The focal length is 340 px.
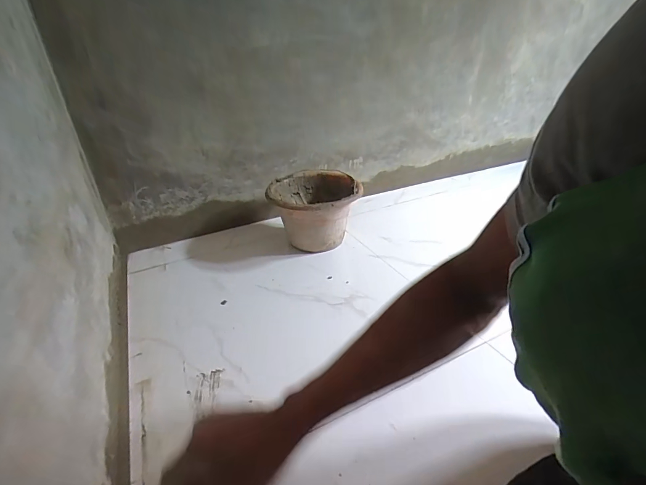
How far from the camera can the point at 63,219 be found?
565 mm

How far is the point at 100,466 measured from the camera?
42.1 centimetres

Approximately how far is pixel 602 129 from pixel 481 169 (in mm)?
1531

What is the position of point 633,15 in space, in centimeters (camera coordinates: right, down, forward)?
(16.5, -12.1, 18.3)

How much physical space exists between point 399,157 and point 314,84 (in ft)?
1.427

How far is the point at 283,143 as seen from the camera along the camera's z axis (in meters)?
1.105

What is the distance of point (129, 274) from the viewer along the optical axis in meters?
0.922

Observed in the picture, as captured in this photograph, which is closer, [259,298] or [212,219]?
[259,298]

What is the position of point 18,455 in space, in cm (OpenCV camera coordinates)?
(-23.6, 16.5, 26.7)

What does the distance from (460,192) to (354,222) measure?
21.87 inches

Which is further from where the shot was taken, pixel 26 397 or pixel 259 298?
pixel 259 298

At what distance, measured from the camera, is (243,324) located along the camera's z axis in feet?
2.317

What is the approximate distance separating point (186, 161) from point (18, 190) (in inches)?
23.21

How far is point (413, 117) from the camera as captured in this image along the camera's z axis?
1.327 meters

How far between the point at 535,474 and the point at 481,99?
1.398m

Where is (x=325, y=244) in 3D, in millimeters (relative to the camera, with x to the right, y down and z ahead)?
(8, 6, 935)

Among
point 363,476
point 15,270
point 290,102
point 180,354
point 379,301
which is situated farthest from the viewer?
point 290,102

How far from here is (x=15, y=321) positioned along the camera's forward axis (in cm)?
32.6

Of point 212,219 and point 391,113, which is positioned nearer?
point 212,219

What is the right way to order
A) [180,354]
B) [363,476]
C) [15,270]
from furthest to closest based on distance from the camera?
[180,354] > [363,476] > [15,270]

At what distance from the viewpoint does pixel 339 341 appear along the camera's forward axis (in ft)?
2.225

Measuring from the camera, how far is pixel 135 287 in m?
0.861

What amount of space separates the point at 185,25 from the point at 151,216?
509mm
